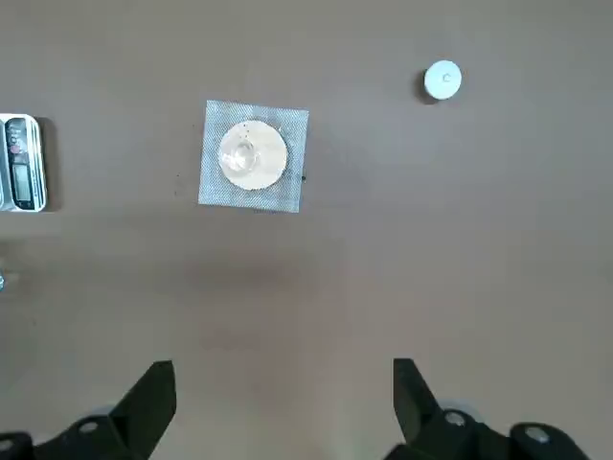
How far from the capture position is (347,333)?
0.626 meters

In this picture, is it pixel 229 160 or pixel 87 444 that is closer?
pixel 87 444

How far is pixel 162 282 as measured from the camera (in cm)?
61.8

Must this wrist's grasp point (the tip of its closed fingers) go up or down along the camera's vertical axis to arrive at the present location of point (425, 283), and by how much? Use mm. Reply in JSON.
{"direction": "down", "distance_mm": 30}

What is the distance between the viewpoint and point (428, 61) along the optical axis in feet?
1.805

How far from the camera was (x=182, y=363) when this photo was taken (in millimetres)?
642

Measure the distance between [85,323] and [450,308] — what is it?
0.620m

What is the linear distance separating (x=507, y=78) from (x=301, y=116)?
0.337m

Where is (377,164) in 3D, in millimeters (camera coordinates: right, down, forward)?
(109, -105, 578)

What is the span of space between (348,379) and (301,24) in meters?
0.577

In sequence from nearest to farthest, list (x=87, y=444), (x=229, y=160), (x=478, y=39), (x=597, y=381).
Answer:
(x=87, y=444) → (x=229, y=160) → (x=478, y=39) → (x=597, y=381)

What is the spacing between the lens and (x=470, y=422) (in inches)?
3.81

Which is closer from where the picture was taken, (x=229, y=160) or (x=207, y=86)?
(x=229, y=160)

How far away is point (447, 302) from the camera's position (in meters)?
0.612

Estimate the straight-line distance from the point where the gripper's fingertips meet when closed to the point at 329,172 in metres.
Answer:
0.453

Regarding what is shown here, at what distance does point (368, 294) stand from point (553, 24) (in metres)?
0.487

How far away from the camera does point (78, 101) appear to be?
571mm

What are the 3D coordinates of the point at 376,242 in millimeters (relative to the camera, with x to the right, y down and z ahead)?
(111, 18, 599)

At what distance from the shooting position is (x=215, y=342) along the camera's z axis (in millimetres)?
634

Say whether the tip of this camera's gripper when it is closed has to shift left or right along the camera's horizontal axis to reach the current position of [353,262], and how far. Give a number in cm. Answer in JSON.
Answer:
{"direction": "right", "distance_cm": 8.4}

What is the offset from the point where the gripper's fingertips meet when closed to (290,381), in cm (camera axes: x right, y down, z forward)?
(-2.1, 20.7, 48.8)

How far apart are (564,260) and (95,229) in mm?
766

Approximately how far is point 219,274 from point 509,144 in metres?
0.502

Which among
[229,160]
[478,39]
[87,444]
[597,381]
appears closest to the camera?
[87,444]

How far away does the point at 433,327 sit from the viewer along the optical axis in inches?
24.41

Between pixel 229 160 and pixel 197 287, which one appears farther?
pixel 197 287

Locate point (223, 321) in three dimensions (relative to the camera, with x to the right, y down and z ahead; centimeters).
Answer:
(-14.2, 15.2, 62.7)
